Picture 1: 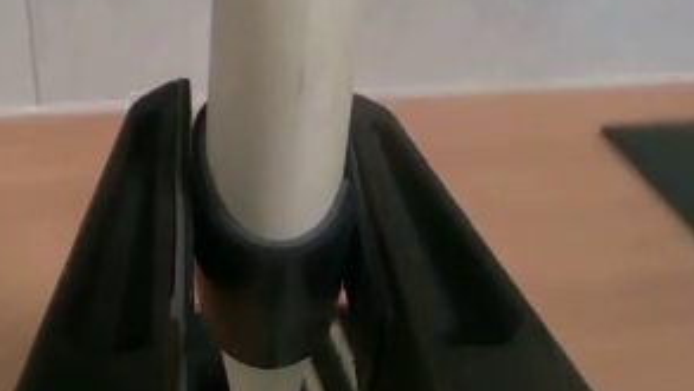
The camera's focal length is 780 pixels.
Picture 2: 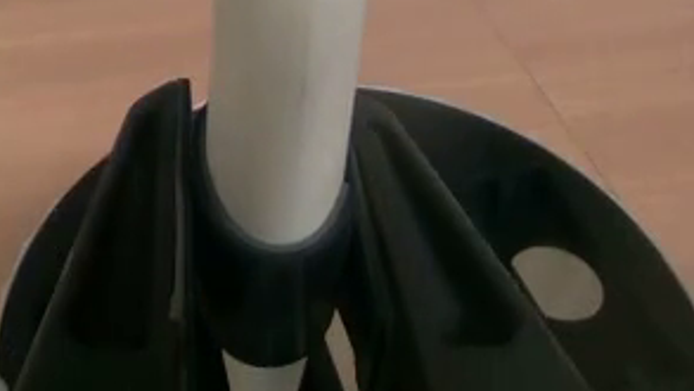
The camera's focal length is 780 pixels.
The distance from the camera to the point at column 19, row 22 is 20.5 in.
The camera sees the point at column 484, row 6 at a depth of 23.1 in.
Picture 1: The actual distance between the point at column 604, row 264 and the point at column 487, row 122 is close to 7.3 in.
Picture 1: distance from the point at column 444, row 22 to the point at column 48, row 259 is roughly 16.6 in
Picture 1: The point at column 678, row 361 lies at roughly 22.1 in from the camera.
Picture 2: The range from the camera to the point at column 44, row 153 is 17.1 in.
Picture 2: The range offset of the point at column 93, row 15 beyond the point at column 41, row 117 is 3.1 in.
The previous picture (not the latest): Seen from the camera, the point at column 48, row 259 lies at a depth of 19.7 in.
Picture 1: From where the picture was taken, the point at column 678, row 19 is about 32.3 in away.
